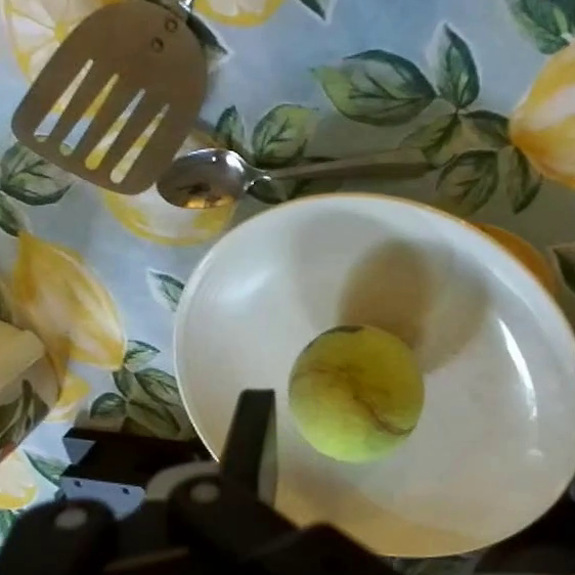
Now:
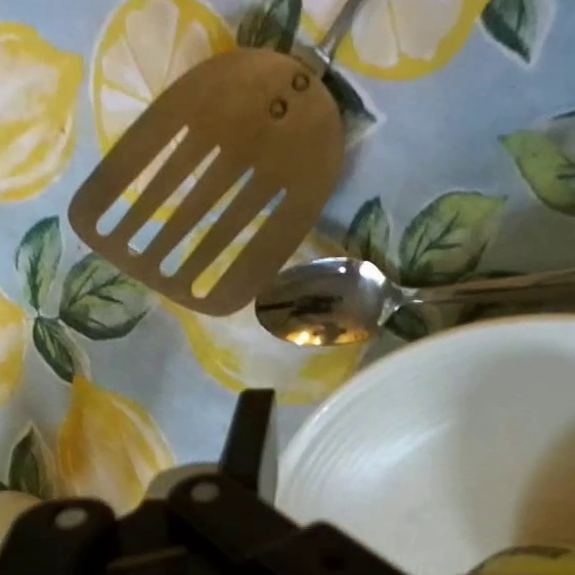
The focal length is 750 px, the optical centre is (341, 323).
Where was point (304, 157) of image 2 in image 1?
[179, 80]
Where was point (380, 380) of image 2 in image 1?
[244, 233]
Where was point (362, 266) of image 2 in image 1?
[227, 155]
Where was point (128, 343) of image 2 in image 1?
[60, 207]
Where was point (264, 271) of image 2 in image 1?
[161, 162]
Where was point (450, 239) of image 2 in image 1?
[284, 135]
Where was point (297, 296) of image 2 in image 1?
[185, 180]
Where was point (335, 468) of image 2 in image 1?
[220, 289]
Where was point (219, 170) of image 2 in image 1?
[119, 91]
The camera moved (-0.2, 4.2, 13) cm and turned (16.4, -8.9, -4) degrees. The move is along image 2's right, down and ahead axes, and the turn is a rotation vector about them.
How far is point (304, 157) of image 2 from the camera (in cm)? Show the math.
In image 1: (179, 80)
Lens distortion: small
Without the rotation = (179, 80) rotated by (-16.4, 8.9, 4) degrees = (312, 299)
Disparity in y = 299 - 157 = 142 px
Pixels from centre = 299 - 323 = -24 px
Depth = (focal length × move down - pixels from centre × move ahead) / disparity = (750 × 4.2 - (-24) × 13) / 142 = (3150 - (-312)) / 142 = 3462 / 142 = 24.4 cm
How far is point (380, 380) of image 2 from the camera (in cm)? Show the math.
In image 1: (244, 233)
Lens distortion: small
Without the rotation = (244, 233) rotated by (-16.4, 8.9, 4) degrees = (360, 447)
Disparity in y = 447 - 380 = 67 px
Pixels from centre = 447 - 323 = 124 px
Depth = (focal length × move down - pixels from centre × move ahead) / disparity = (750 × 4.2 - 124 × 13) / 67 = (3150 - 1612) / 67 = 1538 / 67 = 23.0 cm
